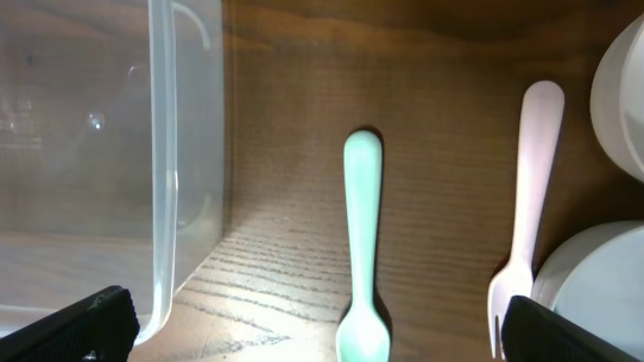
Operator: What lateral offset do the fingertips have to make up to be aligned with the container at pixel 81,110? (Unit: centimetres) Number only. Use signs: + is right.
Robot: -15.3
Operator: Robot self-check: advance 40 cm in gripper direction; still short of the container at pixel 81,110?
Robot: No.
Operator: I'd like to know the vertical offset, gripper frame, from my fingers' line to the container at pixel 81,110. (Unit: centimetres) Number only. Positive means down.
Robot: -1.0
